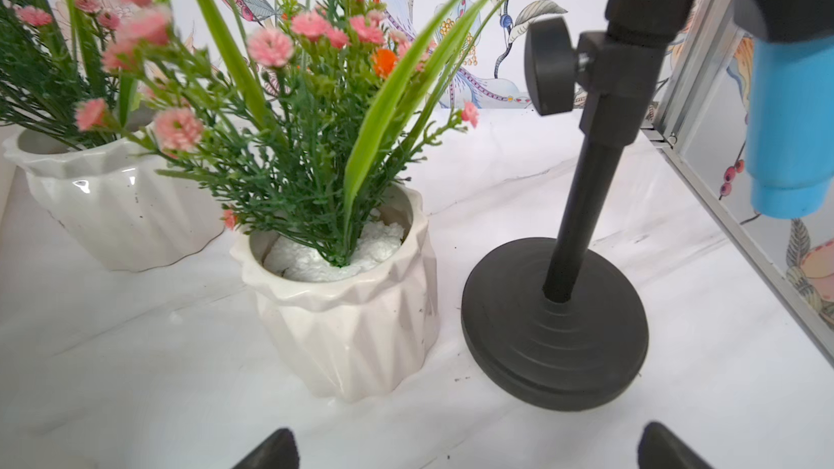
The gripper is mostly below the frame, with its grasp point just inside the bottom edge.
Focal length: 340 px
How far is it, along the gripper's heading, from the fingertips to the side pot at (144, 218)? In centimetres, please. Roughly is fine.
14 cm
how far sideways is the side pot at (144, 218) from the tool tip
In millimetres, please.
left 203 mm
